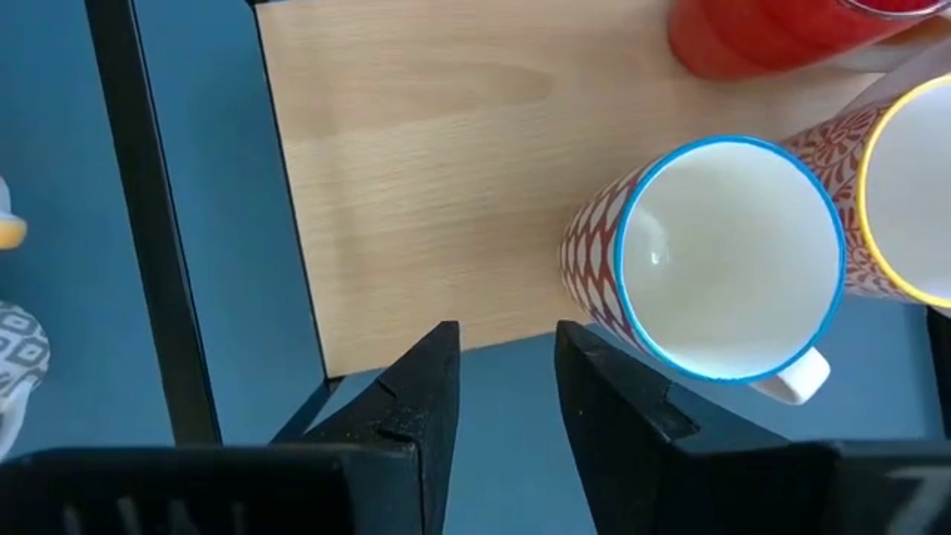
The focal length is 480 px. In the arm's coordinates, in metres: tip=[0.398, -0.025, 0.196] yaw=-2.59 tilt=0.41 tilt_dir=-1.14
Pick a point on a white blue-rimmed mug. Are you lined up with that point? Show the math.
White blue-rimmed mug: pixel (758, 237)
Where the gripper would land: (479, 313)
Offset right in the image ~ 0.098 m
Offset up in the image ~ 0.033 m
Image right, in the arm's axes = (cos(yaw), sin(yaw)) = (cos(-2.59), sin(-2.59)) = (-0.852, -0.524)
Image up, in the arm's axes = (-sin(yaw), cos(yaw)) = (0.524, -0.852)
Move = offset right * image right + offset up * image up = 0.098 * (-0.852, -0.524) + 0.033 * (0.524, -0.852) = (-0.066, -0.079) m
New position = tip + move = (0.398, -0.025) + (-0.066, -0.079) = (0.332, -0.104) m
Distance to move = sqrt((-0.066)**2 + (-0.079)**2) = 0.103 m
Lined up (within 0.02 m)? 0.103 >= 0.02, so no
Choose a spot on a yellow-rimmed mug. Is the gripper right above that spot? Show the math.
Yellow-rimmed mug: pixel (877, 153)
Where the gripper would land: (479, 313)
Offset right in the image ~ 0.137 m
Offset up in the image ~ 0.061 m
Image right, in the arm's axes = (cos(yaw), sin(yaw)) = (cos(-2.59), sin(-2.59)) = (-0.852, -0.524)
Image up, in the arm's axes = (-sin(yaw), cos(yaw)) = (0.524, -0.852)
Move = offset right * image right + offset up * image up = 0.137 * (-0.852, -0.524) + 0.061 * (0.524, -0.852) = (-0.085, -0.124) m
New position = tip + move = (0.398, -0.025) + (-0.085, -0.124) = (0.313, -0.149) m
Distance to move = sqrt((-0.085)**2 + (-0.124)**2) = 0.150 m
Lined up (within 0.02 m)? 0.150 >= 0.02, so no
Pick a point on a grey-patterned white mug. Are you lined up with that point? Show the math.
Grey-patterned white mug: pixel (24, 344)
Where the gripper would land: (479, 313)
Offset right in the image ~ -0.248 m
Offset up in the image ~ -0.018 m
Image right, in the arm's axes = (cos(yaw), sin(yaw)) = (cos(-2.59), sin(-2.59)) = (-0.852, -0.524)
Image up, in the arm's axes = (-sin(yaw), cos(yaw)) = (0.524, -0.852)
Move = offset right * image right + offset up * image up = -0.248 * (-0.852, -0.524) + (-0.018) * (0.524, -0.852) = (0.202, 0.145) m
New position = tip + move = (0.398, -0.025) + (0.202, 0.145) = (0.600, 0.120) m
Distance to move = sqrt(0.202**2 + 0.145**2) = 0.249 m
Lined up (within 0.02 m)? 0.249 >= 0.02, so no
